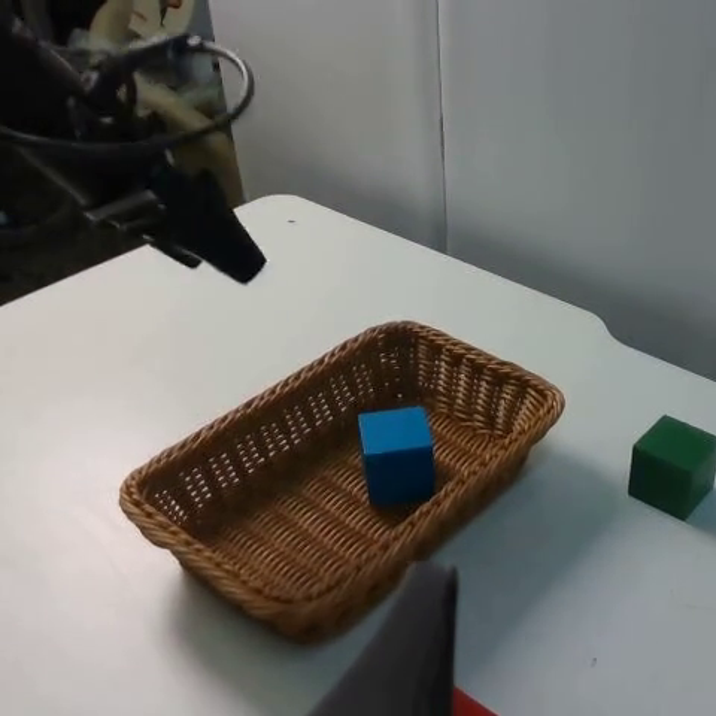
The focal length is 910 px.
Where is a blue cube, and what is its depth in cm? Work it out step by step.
Pixel: (399, 454)
Opposite edges: (392, 409), (404, 505)
Span in the image = sqrt((404 - 392)^2 + (505 - 409)^2) = 97 px
True span ≈ 7.3 cm
Depth = focal length * true span / span in the image = 910 * 7.3 / 97 = 68.5 cm
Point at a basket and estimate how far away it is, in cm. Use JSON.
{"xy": [252, 581], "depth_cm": 54.6}
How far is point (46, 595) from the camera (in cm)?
62.5
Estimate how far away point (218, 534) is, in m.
0.661
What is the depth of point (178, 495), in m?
0.653
